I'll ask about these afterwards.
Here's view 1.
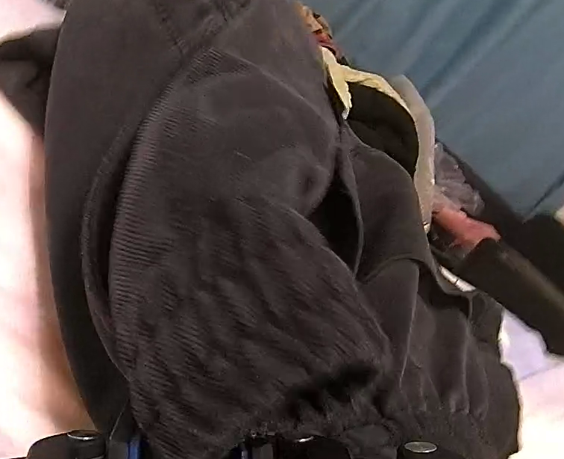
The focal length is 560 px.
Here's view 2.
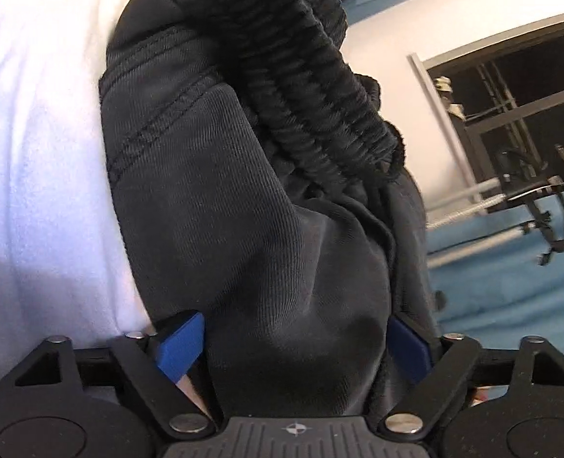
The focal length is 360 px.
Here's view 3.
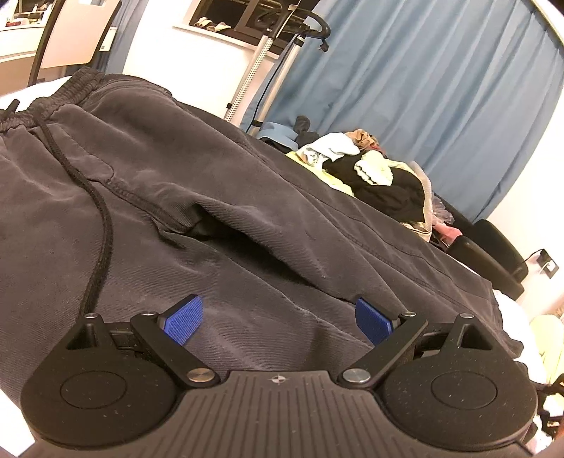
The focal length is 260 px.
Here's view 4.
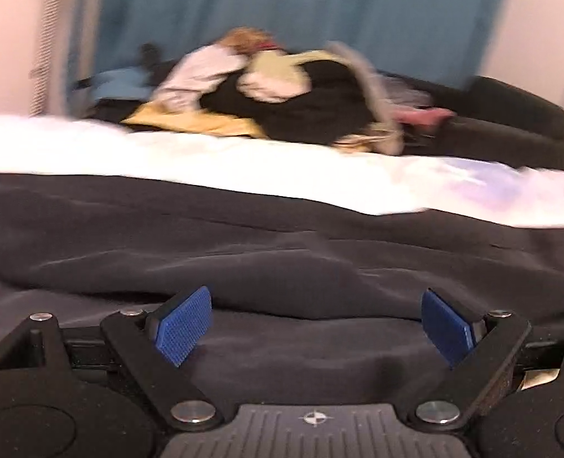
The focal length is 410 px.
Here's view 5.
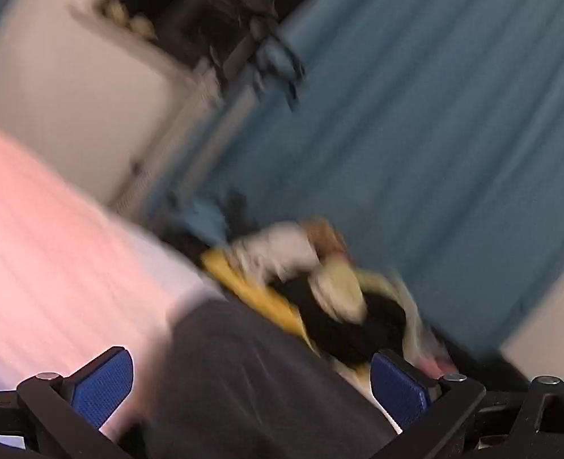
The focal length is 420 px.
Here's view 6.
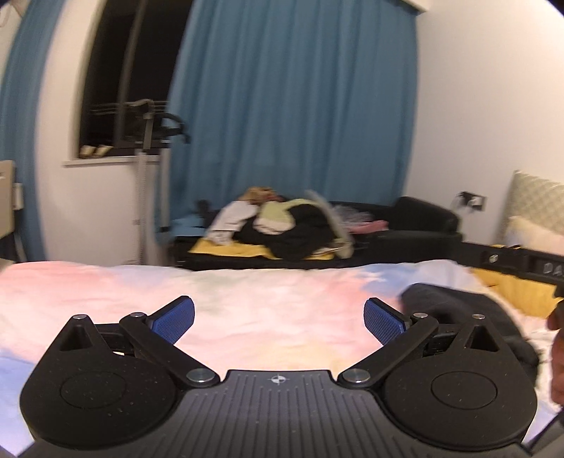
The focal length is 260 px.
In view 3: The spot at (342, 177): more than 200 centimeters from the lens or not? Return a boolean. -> False
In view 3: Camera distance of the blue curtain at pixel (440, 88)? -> The depth of the blue curtain at pixel (440, 88) is 113.6 centimeters.
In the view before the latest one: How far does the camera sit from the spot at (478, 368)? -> Along the camera's viewing axis, the spot at (478, 368) is 183.8 centimeters out.
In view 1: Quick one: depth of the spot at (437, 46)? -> The depth of the spot at (437, 46) is 154.8 centimeters.
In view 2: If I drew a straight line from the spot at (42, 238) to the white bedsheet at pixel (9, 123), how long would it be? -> The distance of the spot at (42, 238) from the white bedsheet at pixel (9, 123) is about 4.0 centimeters.
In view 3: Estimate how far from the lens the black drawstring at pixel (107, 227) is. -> The black drawstring at pixel (107, 227) is at a depth of 17.3 centimeters.
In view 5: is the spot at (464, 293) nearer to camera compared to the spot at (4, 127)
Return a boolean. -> False
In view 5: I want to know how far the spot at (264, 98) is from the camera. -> The image puts the spot at (264, 98) at a depth of 147.2 centimeters.
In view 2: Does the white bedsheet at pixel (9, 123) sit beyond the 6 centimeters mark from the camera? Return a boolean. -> True
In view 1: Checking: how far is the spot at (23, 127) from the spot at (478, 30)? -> The distance of the spot at (23, 127) from the spot at (478, 30) is about 153.2 centimeters.
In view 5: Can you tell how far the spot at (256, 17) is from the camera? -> The distance from the camera to the spot at (256, 17) is 109.0 centimeters.
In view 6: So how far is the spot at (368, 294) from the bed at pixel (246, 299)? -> Between the spot at (368, 294) and the bed at pixel (246, 299), the distance is 29.2 centimeters.
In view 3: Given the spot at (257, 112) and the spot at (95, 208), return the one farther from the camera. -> From the camera's viewpoint, the farther of the spot at (257, 112) and the spot at (95, 208) is the spot at (257, 112).
